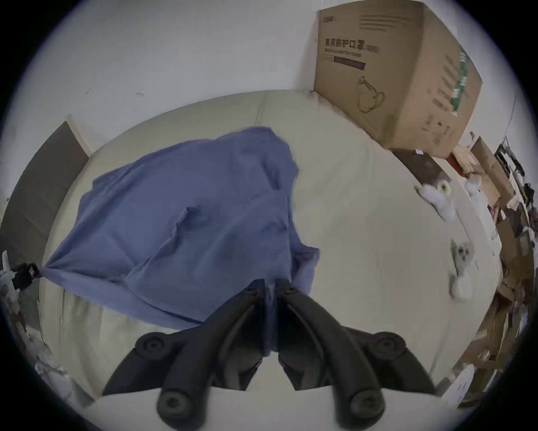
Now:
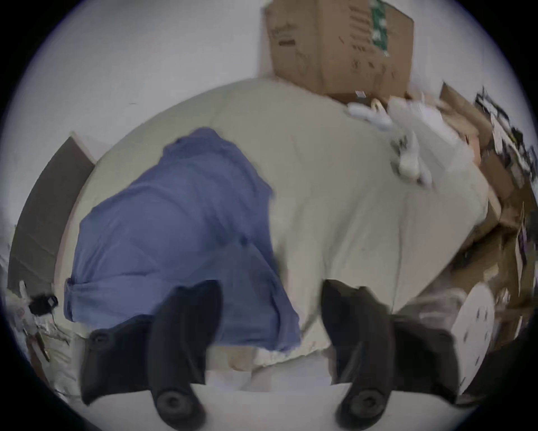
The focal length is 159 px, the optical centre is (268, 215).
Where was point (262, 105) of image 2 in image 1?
[318, 149]
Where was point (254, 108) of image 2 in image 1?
[308, 151]
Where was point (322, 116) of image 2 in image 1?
[397, 195]
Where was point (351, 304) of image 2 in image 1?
on the gripper
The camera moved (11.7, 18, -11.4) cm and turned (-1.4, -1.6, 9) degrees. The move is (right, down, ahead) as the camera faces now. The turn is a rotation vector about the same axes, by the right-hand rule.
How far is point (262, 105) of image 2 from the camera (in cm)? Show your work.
In image 1: (318, 149)
Lens distortion: too large to triangulate
Estimated depth ≈ 43.6 cm
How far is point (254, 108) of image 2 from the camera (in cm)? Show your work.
In image 1: (308, 151)
Lens distortion: too large to triangulate
Estimated depth ≈ 43.1 cm
